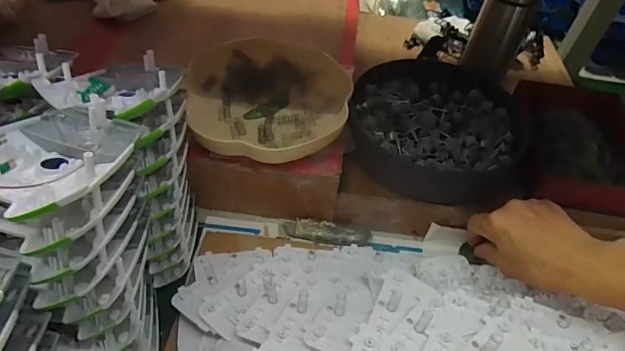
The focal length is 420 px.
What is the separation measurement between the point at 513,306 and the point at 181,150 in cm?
33.6

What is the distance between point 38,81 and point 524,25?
544 millimetres

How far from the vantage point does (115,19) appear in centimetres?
62.9

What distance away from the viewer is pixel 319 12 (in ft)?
2.267

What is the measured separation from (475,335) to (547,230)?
121 mm

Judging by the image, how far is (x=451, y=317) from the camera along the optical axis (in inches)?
13.81

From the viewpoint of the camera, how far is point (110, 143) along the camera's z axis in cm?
29.5

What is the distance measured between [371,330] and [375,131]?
0.808ft

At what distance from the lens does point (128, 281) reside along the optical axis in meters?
0.323

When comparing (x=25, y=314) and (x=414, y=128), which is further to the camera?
(x=414, y=128)

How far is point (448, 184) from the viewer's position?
0.462 metres

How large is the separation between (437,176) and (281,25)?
0.357 meters

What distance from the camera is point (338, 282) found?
1.311ft

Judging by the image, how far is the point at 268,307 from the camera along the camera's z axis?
1.243ft

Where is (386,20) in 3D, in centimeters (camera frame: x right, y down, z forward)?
(13.3, -27.7, 74.3)

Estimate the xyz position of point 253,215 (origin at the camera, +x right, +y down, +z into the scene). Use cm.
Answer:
(-7.4, 5.0, 52.1)

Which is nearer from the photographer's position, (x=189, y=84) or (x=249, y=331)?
(x=249, y=331)

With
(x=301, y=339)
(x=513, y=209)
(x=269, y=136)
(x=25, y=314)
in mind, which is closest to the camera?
(x=25, y=314)

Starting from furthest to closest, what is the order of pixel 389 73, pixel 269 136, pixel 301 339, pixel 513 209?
pixel 389 73 → pixel 269 136 → pixel 513 209 → pixel 301 339

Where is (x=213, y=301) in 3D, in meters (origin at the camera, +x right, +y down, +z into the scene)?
(-0.094, 0.120, 0.394)

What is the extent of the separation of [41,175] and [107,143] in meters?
0.046

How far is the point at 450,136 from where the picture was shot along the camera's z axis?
511 mm
